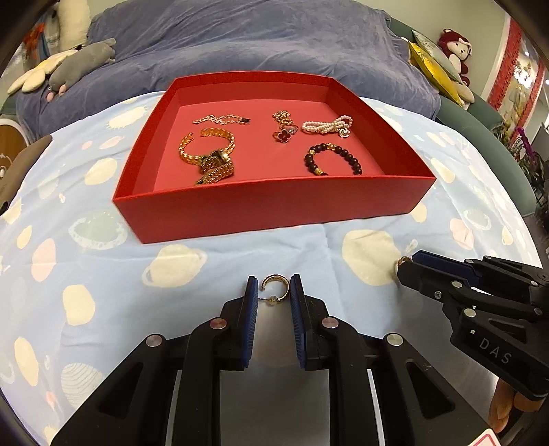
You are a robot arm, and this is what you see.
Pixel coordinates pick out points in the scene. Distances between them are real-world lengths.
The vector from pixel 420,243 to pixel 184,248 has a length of 198 mm.
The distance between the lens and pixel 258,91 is 269 mm.
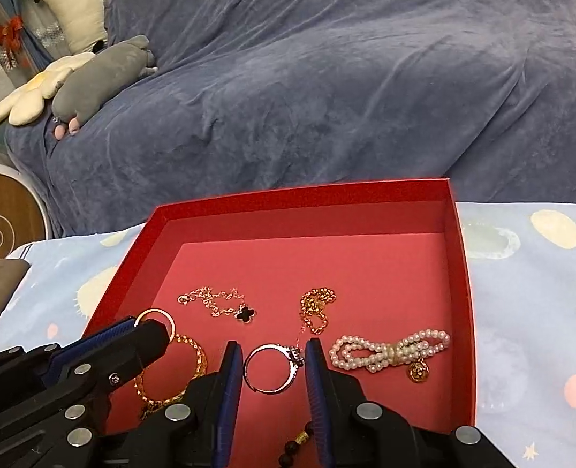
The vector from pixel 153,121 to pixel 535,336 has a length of 842 mm.
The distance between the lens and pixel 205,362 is 207 mm.
